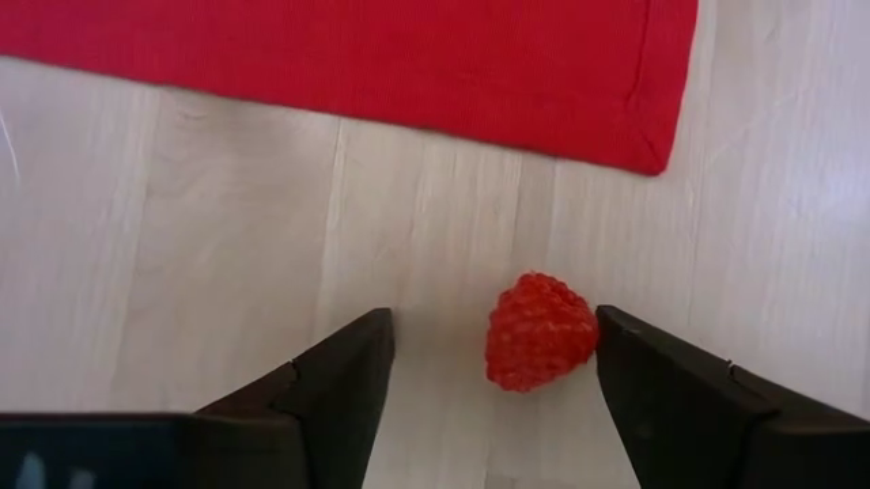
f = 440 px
Input: Determine whether the red cloth at (551, 75) lies to the right or left of the gripper in image coordinates.
Output: right
Input: Would the gripper be moving away from the raspberry if it traveled left? Write 1 for yes and 0 for no.
Output: 1
Input: Picture-wise, is the raspberry up or down from the red cloth at (551, 75)?
Output: down
